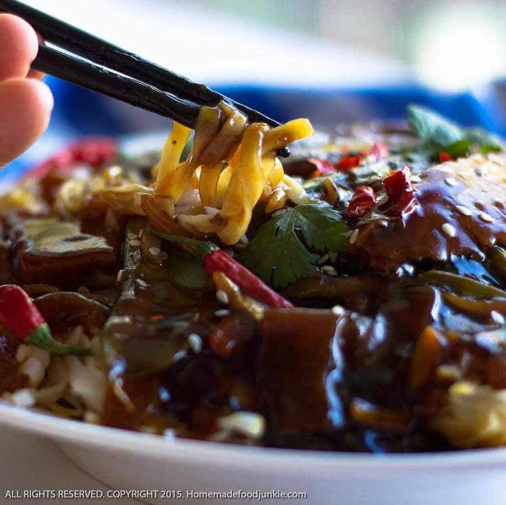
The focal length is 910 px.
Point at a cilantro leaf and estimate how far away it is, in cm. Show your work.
Position in the image: (294, 243)
Opposite edges: (250, 268), (340, 216)
Span in the image = √((340 - 250)² + (268 - 216)²) = 104 px
Real span ≈ 2.7 cm
Distance = focal length · real span / span in the image = 910 · 2.7 / 104 = 23.6 cm
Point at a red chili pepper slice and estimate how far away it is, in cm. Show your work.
Position in the image: (228, 269)
Opposite edges: (152, 229), (291, 307)
Span in the image = √((291 - 152)² + (307 - 229)²) = 159 px
Real span ≈ 4.0 cm
Distance = focal length · real span / span in the image = 910 · 4.0 / 159 = 22.9 cm
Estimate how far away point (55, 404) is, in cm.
23.3
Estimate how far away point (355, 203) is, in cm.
24.3
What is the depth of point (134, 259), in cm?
24.6
